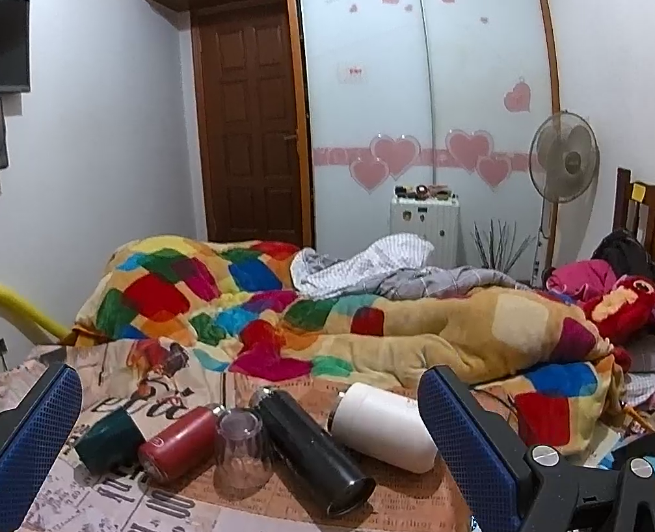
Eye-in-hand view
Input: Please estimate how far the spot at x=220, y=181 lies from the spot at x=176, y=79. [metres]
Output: 0.87 meters
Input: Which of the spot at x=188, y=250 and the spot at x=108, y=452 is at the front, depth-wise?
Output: the spot at x=108, y=452
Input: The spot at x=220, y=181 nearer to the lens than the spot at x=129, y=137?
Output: no
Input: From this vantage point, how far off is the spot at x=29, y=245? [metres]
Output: 1.36 meters
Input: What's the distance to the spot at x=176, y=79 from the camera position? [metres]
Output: 2.65 meters
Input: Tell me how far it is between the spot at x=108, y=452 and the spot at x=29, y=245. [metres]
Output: 1.40 meters
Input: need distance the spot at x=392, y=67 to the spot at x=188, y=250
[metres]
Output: 1.59 meters
